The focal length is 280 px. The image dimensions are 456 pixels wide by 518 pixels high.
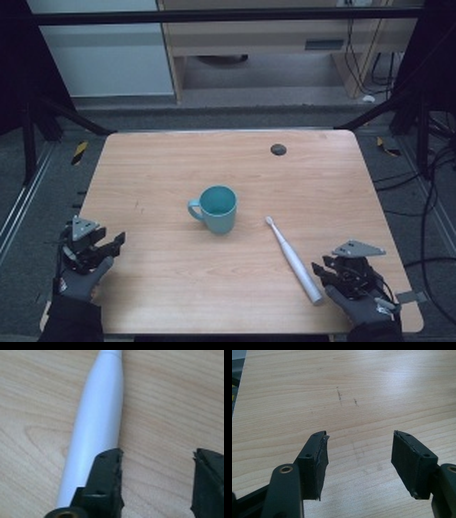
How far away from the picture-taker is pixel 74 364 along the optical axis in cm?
20.0

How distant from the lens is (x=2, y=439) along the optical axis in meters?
0.175

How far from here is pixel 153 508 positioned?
142 mm

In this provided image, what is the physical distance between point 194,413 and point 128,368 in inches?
2.18

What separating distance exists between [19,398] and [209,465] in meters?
0.141

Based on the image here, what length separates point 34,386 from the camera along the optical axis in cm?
19.4

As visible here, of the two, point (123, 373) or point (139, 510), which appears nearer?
point (139, 510)

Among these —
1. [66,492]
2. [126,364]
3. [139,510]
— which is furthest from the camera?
[126,364]

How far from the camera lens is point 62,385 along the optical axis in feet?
0.629

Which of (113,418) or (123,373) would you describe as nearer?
(113,418)

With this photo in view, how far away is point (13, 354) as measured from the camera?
21.2cm

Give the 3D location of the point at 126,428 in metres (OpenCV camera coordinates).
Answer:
(0.009, -0.003, 0.169)

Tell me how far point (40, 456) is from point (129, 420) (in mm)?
57

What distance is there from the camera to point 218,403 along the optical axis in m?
0.170

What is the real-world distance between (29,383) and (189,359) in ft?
0.359

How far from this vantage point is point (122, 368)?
17.4 centimetres

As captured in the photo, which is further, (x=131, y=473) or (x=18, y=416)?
(x=18, y=416)

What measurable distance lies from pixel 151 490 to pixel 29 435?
8.1 cm

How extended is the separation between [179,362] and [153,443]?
0.065 meters

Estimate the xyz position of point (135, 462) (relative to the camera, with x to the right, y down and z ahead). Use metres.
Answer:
(0.013, 0.016, 0.156)

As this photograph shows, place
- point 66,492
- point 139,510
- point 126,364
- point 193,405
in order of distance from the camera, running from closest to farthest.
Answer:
point 66,492 < point 139,510 < point 193,405 < point 126,364

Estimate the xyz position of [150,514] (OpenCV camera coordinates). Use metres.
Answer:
(0.020, 0.042, 0.141)

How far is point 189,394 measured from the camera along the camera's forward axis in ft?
0.576
